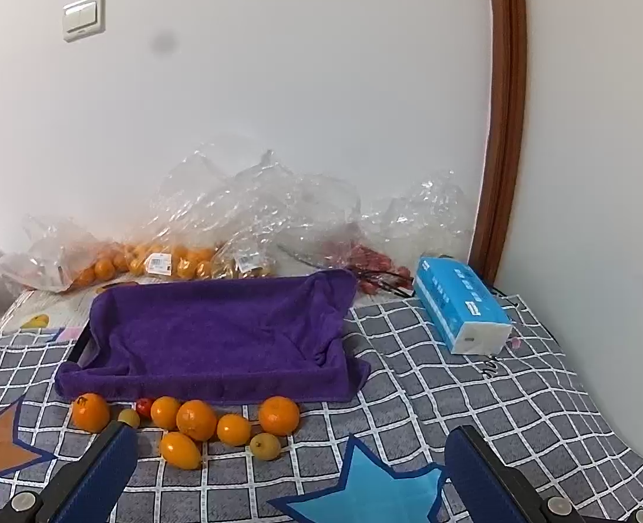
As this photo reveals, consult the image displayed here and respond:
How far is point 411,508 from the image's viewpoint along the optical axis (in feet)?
0.817

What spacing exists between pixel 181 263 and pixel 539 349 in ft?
1.932

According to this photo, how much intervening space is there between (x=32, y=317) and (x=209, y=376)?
15.53 inches

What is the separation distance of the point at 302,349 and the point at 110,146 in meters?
0.519

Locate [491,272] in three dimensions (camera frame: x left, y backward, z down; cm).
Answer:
(-37.4, -73.8, 1.2)

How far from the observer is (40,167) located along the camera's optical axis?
55.8 cm

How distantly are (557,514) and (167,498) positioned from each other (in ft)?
0.990

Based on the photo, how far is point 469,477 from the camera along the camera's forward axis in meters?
0.082

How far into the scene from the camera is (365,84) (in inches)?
23.82

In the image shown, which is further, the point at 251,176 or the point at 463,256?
the point at 463,256

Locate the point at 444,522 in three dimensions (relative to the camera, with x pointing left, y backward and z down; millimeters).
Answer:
(-111, -235, 213)

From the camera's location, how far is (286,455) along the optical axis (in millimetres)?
299

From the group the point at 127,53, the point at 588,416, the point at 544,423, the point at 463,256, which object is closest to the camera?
the point at 544,423

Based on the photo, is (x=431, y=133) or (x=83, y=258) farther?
(x=431, y=133)

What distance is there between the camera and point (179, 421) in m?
0.298

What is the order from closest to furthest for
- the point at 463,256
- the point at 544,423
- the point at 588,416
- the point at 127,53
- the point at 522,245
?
the point at 544,423 < the point at 588,416 < the point at 127,53 < the point at 522,245 < the point at 463,256

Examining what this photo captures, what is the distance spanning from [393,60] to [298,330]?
1.672 feet

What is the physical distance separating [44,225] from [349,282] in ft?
1.617

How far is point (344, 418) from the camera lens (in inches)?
13.56

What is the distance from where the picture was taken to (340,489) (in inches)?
10.48

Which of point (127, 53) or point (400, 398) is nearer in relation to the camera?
point (400, 398)

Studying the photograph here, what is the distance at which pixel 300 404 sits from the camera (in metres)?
0.357

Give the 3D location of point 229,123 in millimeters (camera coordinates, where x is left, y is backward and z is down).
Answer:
(157, -603, -252)
